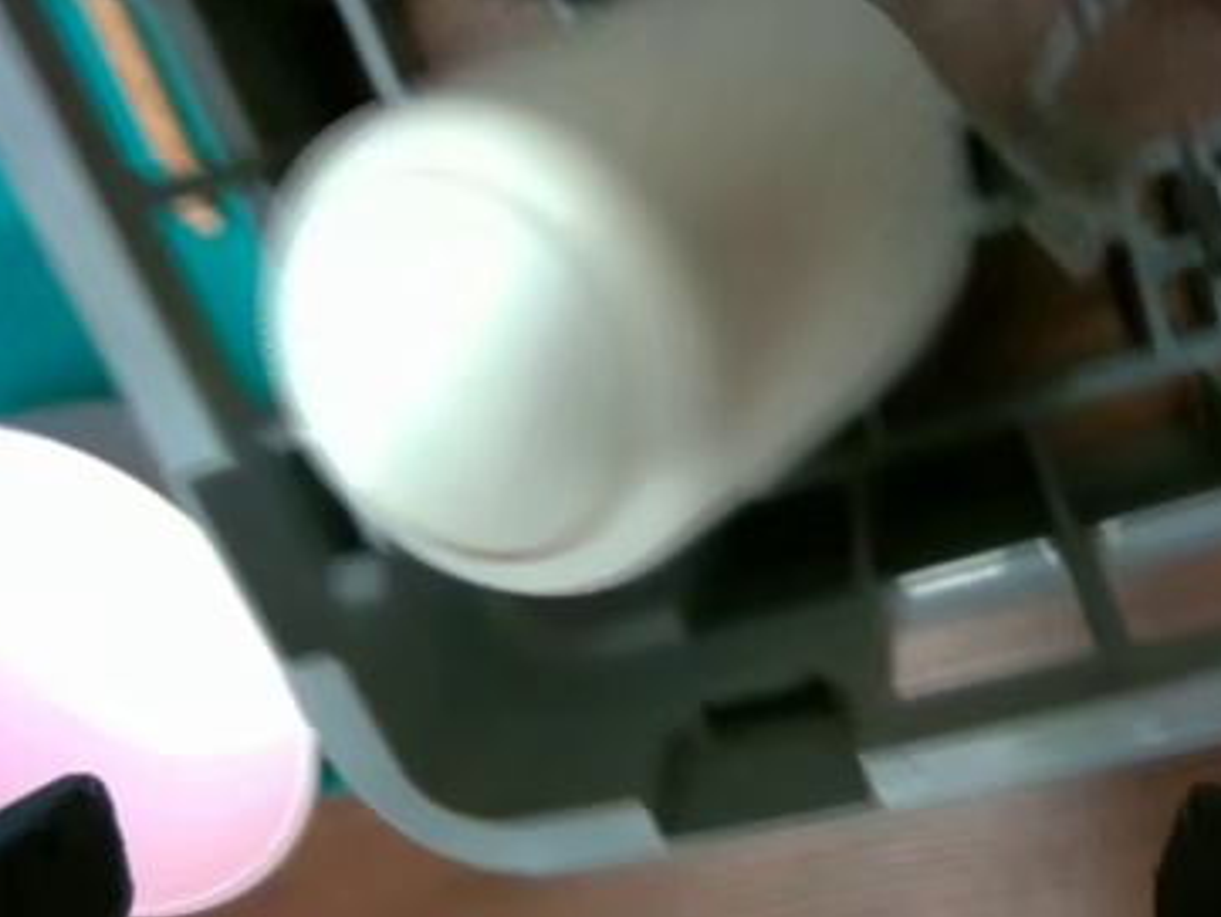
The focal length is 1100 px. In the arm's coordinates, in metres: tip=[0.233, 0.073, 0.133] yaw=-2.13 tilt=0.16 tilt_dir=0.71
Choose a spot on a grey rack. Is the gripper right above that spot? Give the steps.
Grey rack: at (566, 732)
Where the gripper would land: (743, 358)
Error right in the picture ≈ -0.020 m
Error up in the picture ≈ -0.036 m
Picture right, in the arm's axes = (cos(yaw), sin(yaw)) = (cos(-2.13), sin(-2.13)) = (-0.531, -0.848)
Picture up, in the arm's axes = (-sin(yaw), cos(yaw)) = (0.848, -0.531)
Move = error right × picture right + error up × picture up = -0.020 × (-0.531, -0.848) + (-0.036) × (0.848, -0.531) = (-0.020, 0.036) m
Target = tip + move = (0.233, 0.073) + (-0.020, 0.036) = (0.213, 0.109) m
Distance to move = √((-0.020)² + 0.036²) = 0.041 m
Lined up (within 0.02 m)? 0.041 ≥ 0.02, so no
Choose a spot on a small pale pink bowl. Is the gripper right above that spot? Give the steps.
Small pale pink bowl: at (18, 641)
Where the gripper would land: (743, 358)
Error right in the picture ≈ -0.171 m
Error up in the picture ≈ -0.076 m
Picture right, in the arm's axes = (cos(yaw), sin(yaw)) = (cos(-2.13), sin(-2.13)) = (-0.531, -0.848)
Picture up, in the arm's axes = (-sin(yaw), cos(yaw)) = (0.848, -0.531)
Move = error right × picture right + error up × picture up = -0.171 × (-0.531, -0.848) + (-0.076) × (0.848, -0.531) = (0.026, 0.185) m
Target = tip + move = (0.233, 0.073) + (0.026, 0.185) = (0.259, 0.258) m
Distance to move = √(0.026² + 0.185²) = 0.187 m
Lined up (within 0.02 m)? 0.187 ≥ 0.02, so no
